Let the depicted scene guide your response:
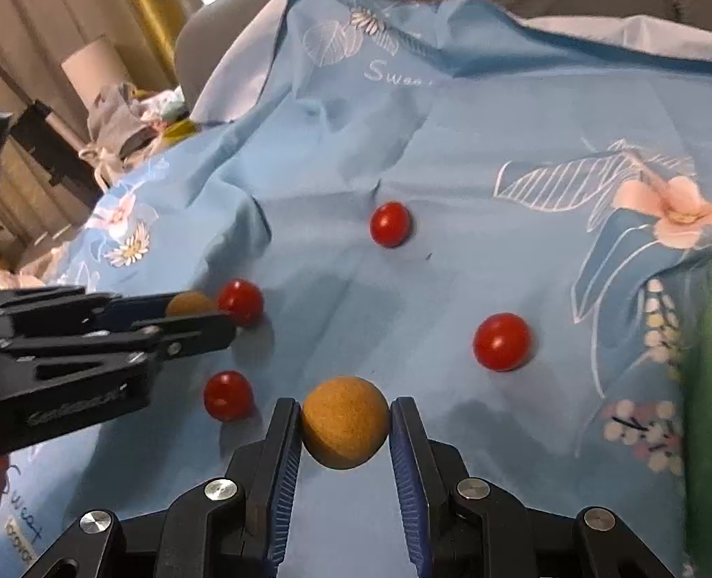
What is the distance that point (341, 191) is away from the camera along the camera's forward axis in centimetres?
29.8

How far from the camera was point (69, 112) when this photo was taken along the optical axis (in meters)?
1.196

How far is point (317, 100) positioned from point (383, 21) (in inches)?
5.18

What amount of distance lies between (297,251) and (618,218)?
22.0 cm

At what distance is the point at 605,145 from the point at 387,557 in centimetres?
32.4

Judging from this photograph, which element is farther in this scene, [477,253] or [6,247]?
[6,247]

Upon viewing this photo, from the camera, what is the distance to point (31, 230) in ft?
5.884

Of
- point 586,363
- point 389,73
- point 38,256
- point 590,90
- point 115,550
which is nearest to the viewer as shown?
point 115,550

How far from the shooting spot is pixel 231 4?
1.784 ft

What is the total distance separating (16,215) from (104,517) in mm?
2464

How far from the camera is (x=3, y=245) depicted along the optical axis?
1.726 metres

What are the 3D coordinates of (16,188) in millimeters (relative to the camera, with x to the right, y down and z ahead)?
(-1684, -520, 1562)

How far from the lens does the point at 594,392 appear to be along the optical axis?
16.9 centimetres

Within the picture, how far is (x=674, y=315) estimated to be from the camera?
147mm

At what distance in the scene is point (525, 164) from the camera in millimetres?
252

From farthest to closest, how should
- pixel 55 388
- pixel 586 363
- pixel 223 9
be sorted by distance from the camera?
pixel 223 9, pixel 586 363, pixel 55 388

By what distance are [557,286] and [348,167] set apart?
0.174 m

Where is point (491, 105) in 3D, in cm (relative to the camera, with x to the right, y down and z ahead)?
(13.5, -18.3, 38.0)

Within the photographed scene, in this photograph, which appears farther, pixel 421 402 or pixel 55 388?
pixel 421 402

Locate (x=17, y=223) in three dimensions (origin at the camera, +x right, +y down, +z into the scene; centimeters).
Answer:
(-185.0, -37.9, 175.6)

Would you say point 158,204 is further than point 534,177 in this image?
Yes

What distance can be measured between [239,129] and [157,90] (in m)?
0.929

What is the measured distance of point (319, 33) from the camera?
484mm
